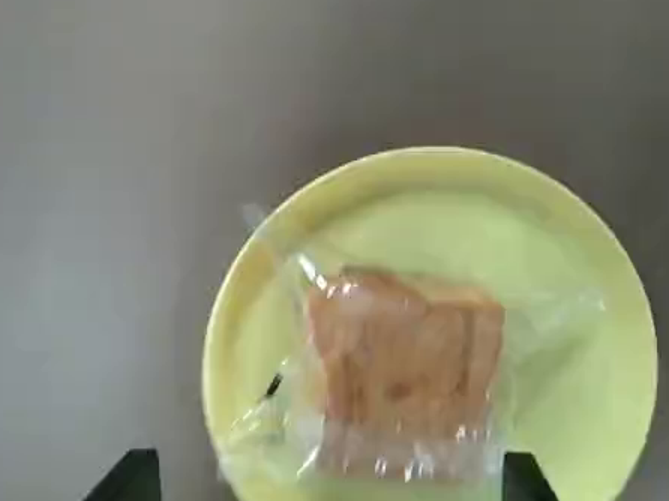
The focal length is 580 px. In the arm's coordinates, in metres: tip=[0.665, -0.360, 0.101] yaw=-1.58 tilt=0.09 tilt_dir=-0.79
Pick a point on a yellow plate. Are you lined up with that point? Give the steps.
Yellow plate: at (474, 209)
Where the gripper would land: (335, 387)
Offset right in the picture: about 0.060 m
Offset up in the picture: about 0.072 m
Picture right, in the arm's axes = (cos(yaw), sin(yaw)) = (cos(-1.58), sin(-1.58)) = (-0.009, -1.000)
Picture up, in the arm's axes = (-sin(yaw), cos(yaw)) = (1.000, -0.009)
Move = offset right * picture right + offset up * picture up = 0.060 * (-0.009, -1.000) + 0.072 * (1.000, -0.009) = (0.071, -0.061) m
Target = tip + move = (0.665, -0.360) + (0.071, -0.061) = (0.736, -0.421) m
Length of the move = sqrt(0.071^2 + (-0.061)^2) = 0.094 m
Lined up (within 0.02 m)? 0.094 >= 0.02, so no
